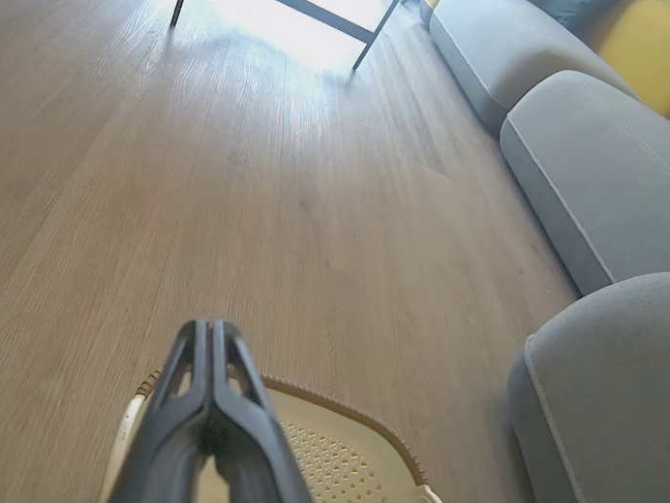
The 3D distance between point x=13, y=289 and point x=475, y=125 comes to 173.8 centimetres.
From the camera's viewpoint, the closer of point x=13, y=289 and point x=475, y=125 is point x=13, y=289.
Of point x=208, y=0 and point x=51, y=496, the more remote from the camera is point x=208, y=0.
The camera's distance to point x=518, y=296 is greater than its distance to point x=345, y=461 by 66.7 centimetres.
